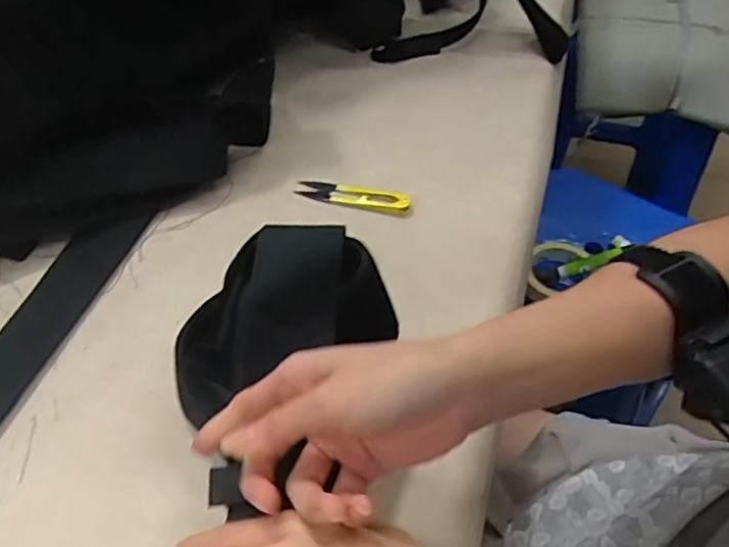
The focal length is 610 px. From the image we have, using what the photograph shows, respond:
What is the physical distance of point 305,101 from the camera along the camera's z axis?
632mm

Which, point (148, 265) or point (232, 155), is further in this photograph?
point (232, 155)

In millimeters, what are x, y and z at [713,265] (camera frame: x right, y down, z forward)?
(189, -4, 341)

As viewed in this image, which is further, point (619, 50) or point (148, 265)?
point (619, 50)

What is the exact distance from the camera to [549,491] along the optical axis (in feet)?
1.56

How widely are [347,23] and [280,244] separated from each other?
1.403 ft

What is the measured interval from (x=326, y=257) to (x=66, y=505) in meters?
0.22

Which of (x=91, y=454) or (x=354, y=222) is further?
(x=354, y=222)

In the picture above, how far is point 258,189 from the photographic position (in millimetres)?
552

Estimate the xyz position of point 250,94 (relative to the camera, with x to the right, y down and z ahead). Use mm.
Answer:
(-107, -167, 564)

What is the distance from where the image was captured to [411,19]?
0.72 m

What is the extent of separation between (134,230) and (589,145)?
1.36 metres

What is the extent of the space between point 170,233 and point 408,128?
0.25 m

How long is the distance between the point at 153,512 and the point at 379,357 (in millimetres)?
190

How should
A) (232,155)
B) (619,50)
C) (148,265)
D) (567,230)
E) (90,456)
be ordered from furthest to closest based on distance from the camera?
(619,50) → (567,230) → (232,155) → (148,265) → (90,456)

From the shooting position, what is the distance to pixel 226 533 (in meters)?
0.29

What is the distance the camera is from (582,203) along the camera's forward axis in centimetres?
95.9

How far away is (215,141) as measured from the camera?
1.847 ft

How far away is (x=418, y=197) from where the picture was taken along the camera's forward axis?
1.773ft

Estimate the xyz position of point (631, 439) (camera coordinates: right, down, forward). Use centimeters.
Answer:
(21.7, 13.5, 50.8)

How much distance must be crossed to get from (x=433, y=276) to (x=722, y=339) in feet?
0.70

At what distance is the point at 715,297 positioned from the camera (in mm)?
333

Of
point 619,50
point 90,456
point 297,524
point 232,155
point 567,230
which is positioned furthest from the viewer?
point 619,50
